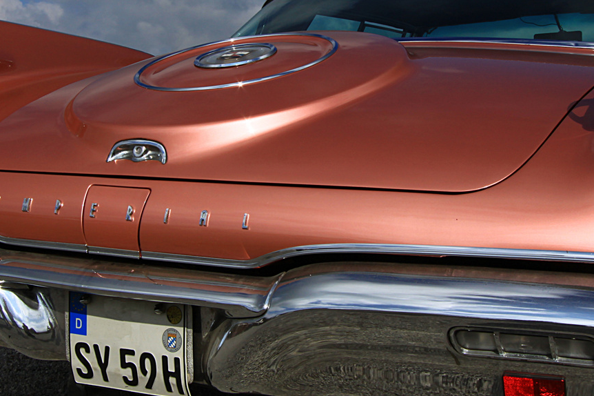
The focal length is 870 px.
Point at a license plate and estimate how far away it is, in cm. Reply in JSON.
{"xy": [131, 345], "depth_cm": 184.9}
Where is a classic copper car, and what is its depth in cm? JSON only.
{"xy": [329, 192], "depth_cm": 170.4}
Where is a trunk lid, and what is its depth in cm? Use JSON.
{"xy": [286, 116], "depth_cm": 187.1}
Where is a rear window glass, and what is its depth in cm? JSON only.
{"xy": [455, 5], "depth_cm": 253.0}
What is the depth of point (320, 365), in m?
1.690
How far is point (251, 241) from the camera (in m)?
1.725
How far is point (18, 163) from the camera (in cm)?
201.9
